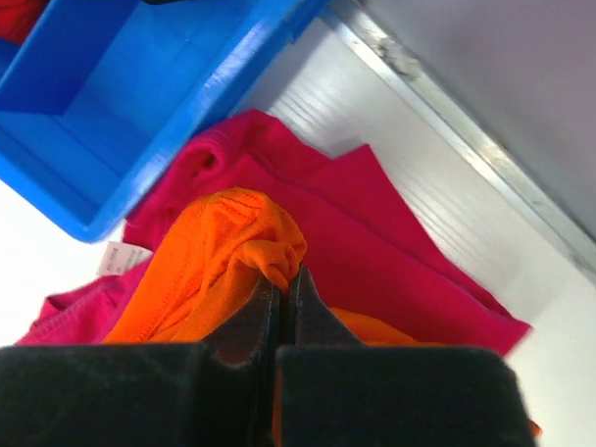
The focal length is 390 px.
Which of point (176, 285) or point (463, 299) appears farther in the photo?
point (463, 299)

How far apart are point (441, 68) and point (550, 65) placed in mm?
90

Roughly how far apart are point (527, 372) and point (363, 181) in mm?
189

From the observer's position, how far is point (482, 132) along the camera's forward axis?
275 millimetres

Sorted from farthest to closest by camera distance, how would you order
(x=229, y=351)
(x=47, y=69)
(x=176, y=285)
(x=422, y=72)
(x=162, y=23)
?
(x=422, y=72)
(x=162, y=23)
(x=47, y=69)
(x=176, y=285)
(x=229, y=351)

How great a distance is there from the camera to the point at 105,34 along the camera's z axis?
0.225 meters

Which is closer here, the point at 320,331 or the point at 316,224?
the point at 320,331

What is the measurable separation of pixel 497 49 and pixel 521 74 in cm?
1.8

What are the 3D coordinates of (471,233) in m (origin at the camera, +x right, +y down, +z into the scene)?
(0.115, 0.007, 0.250)

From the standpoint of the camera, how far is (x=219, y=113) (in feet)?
0.581

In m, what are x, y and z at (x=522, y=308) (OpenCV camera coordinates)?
(0.155, 0.058, 0.259)

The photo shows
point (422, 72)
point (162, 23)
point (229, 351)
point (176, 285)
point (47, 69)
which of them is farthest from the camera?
point (422, 72)

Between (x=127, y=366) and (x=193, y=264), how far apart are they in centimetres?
12.9

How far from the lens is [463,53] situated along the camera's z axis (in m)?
0.219

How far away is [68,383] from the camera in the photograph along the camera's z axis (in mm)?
33

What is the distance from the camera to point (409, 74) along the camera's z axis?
26.2 cm

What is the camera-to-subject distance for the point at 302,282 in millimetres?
127

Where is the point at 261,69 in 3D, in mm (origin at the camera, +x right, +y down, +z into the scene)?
(-17, -72, 179)

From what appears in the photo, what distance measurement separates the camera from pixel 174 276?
0.162 meters

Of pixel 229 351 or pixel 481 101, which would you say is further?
pixel 481 101

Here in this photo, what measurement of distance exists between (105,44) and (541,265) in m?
0.310

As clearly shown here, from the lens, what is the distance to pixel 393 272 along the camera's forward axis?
217 millimetres

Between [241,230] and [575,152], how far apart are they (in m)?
0.196
